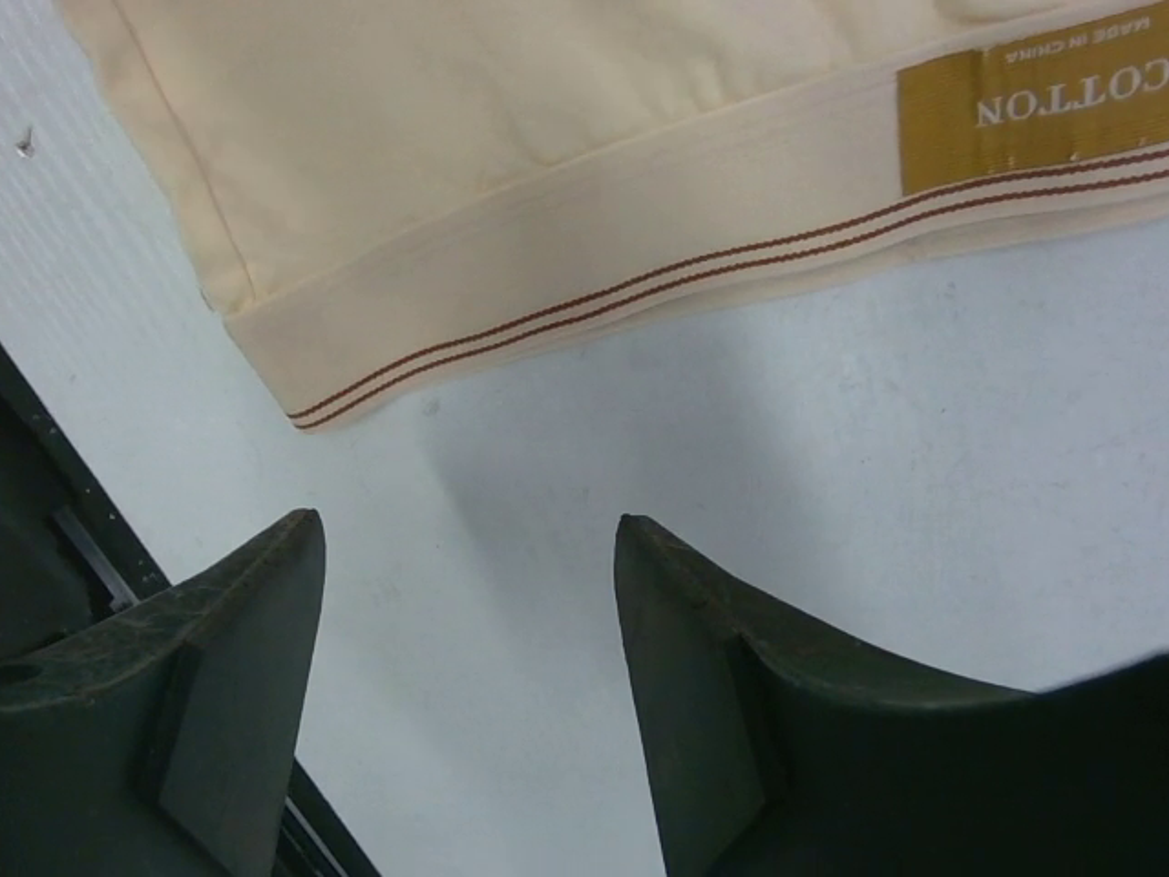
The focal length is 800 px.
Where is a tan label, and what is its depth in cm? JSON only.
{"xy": [1109, 86], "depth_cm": 13.8}
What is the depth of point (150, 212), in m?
0.18
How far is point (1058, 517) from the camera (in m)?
0.18
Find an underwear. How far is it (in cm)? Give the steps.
Location: (479, 181)
Opposite edges: (176, 214), (1160, 214)
Size in pixels = 1160 − 176 = 984 px
Actual size ≈ 20.2 cm
Distance from the camera = focal length × actual size / size in pixels = 800 × 20.2 / 984 = 16.4 cm
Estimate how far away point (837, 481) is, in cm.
18.5
